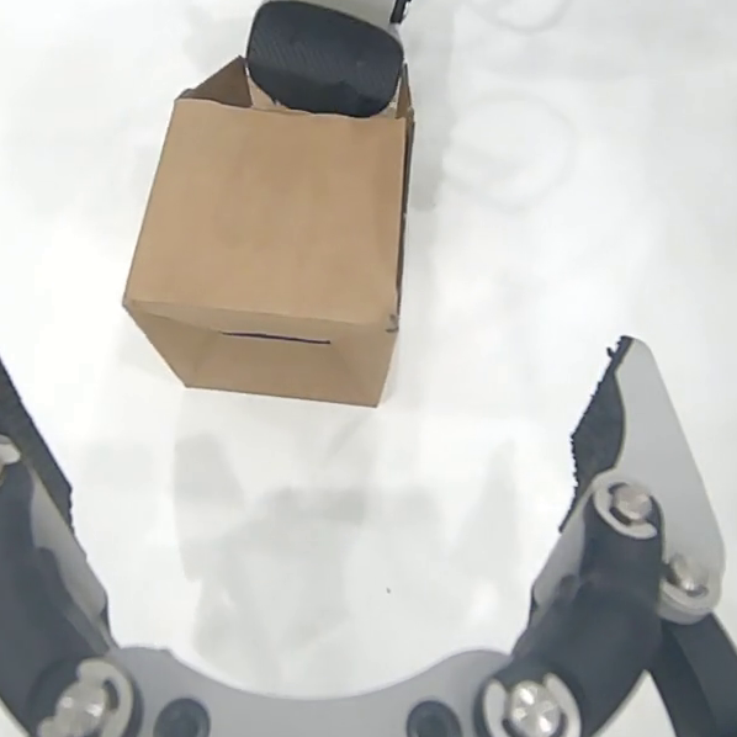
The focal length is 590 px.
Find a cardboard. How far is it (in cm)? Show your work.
Pixel: (270, 248)
Endpoints: (144, 213), (401, 249)
Apparent span = sqrt((401 - 144)^2 + (249 - 213)^2) = 260 px
True span ≈ 8.1 cm
Depth = focal length * true span / apparent span = 590 * 8.1 / 260 = 18.4 cm
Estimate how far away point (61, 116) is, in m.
0.31
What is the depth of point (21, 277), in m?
0.27
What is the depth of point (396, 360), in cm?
25.0
